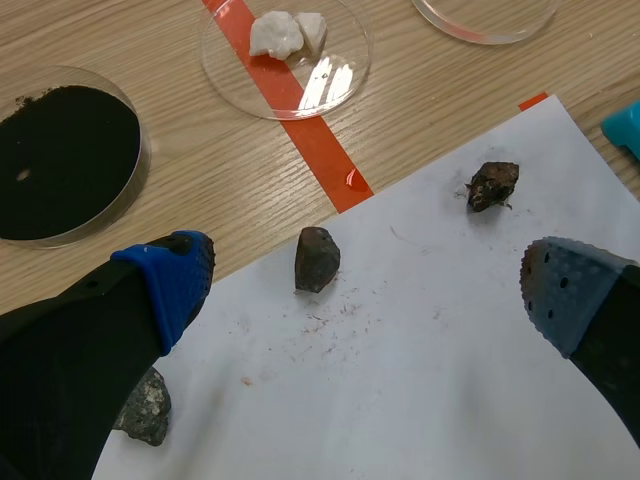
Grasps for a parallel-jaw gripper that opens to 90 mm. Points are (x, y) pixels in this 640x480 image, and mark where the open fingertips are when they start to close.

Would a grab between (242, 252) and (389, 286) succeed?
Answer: Yes

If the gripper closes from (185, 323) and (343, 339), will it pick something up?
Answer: No

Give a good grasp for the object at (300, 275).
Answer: [[272, 256], [364, 267]]

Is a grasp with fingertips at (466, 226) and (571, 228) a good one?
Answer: No

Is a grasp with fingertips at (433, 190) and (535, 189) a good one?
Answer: Yes

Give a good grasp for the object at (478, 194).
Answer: [[446, 188], [524, 194]]

